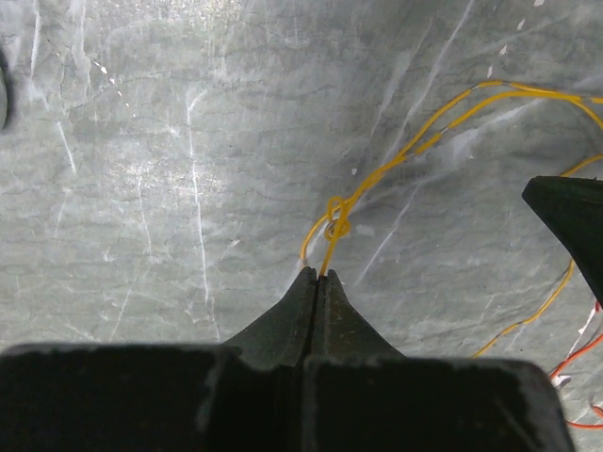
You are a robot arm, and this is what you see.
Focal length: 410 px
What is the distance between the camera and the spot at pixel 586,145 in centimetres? 17.1 cm.
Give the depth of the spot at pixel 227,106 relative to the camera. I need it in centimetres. 16.0 cm.
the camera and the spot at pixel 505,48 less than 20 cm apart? Yes.
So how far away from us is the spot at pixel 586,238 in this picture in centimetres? 13.2 cm.
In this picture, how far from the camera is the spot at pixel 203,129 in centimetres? 16.4 cm.
